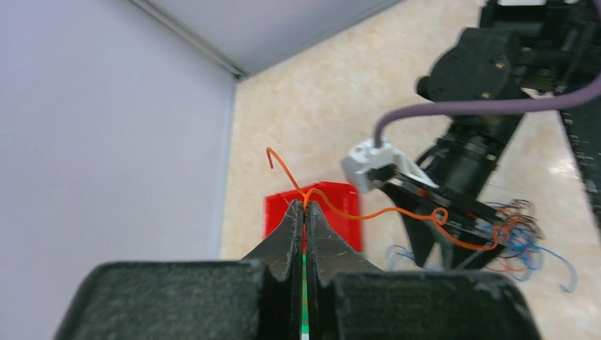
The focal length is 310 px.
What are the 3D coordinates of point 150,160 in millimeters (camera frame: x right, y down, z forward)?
(-351, -22, 689)

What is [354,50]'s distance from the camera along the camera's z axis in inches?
27.50

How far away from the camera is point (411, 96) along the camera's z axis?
58.0 centimetres

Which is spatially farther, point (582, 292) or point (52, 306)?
point (52, 306)

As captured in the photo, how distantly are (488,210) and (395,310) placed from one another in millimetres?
292

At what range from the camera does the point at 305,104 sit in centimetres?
74.0

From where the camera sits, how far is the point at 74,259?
0.535 meters

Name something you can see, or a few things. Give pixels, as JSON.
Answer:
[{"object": "thin orange-red cable", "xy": [396, 208]}]

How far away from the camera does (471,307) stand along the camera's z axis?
31 mm

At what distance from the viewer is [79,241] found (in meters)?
0.546

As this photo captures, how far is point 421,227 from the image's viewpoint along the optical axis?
13.68 inches

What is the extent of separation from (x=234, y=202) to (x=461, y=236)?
596 millimetres

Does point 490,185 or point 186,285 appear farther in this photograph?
point 490,185

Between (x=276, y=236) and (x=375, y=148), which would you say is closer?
(x=276, y=236)

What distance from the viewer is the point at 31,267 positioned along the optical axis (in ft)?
1.598

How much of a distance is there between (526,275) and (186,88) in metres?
0.819

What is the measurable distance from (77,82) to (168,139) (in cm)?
20.8

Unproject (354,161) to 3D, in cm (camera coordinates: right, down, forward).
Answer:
(4.3, -0.7, 27.0)
